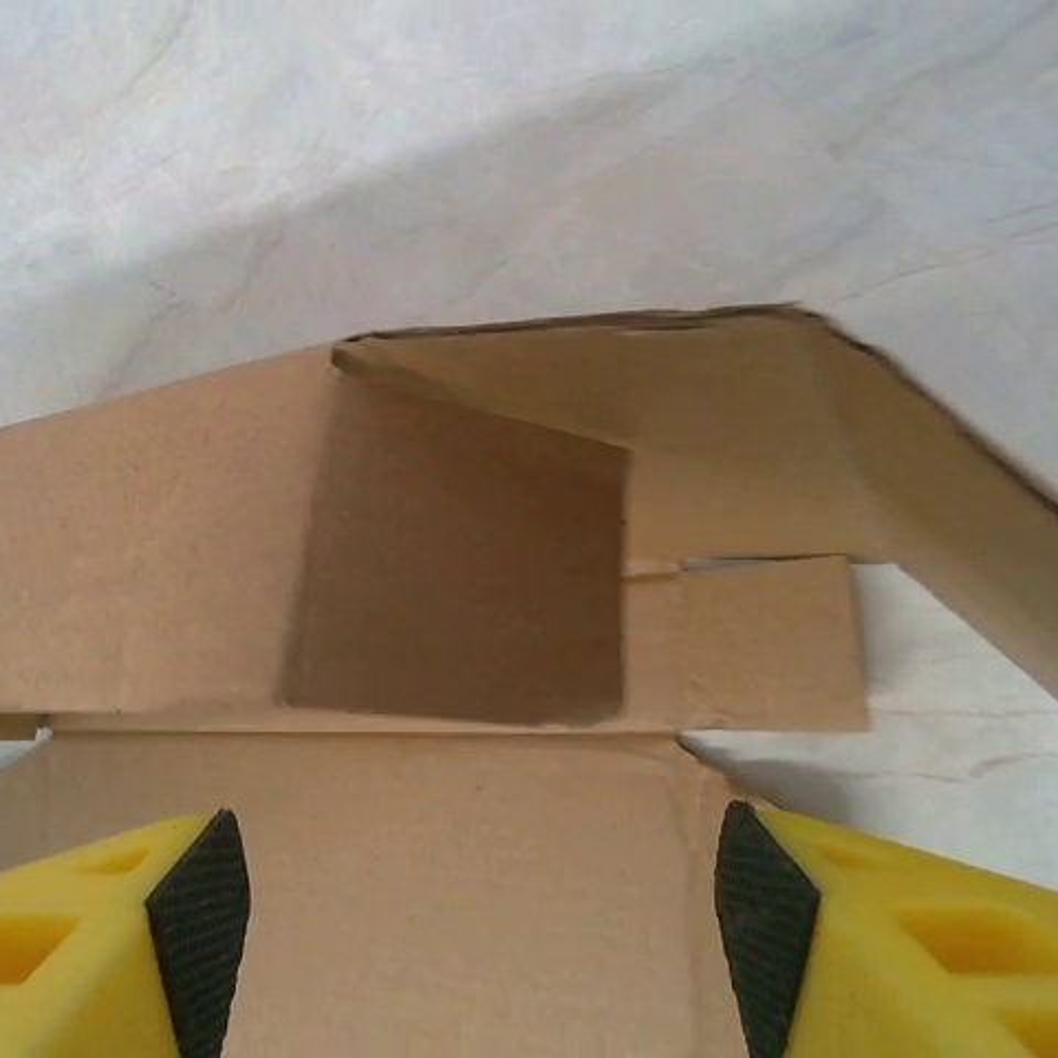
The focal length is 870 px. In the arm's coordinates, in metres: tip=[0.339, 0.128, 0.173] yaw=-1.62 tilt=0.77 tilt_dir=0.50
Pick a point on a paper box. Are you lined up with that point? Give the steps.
Paper box: at (212, 552)
Spot straight below the gripper: (749, 750)
Error right in the image ≈ -0.038 m
Error up in the image ≈ 0.036 m
Image right, in the arm's axes = (cos(yaw), sin(yaw)) = (cos(-1.62), sin(-1.62)) = (-0.049, -0.999)
Image up, in the arm's axes = (-sin(yaw), cos(yaw)) = (0.999, -0.049)
Move = error right * image right + error up * image up = -0.038 * (-0.049, -0.999) + 0.036 * (0.999, -0.049) = (0.038, 0.036) m
Goal = tip + move = (0.339, 0.128) + (0.038, 0.036) = (0.377, 0.164) m
Length of the move = sqrt(0.038^2 + 0.036^2) = 0.052 m
Lined up (within 0.02 m)? 0.052 >= 0.02, so no
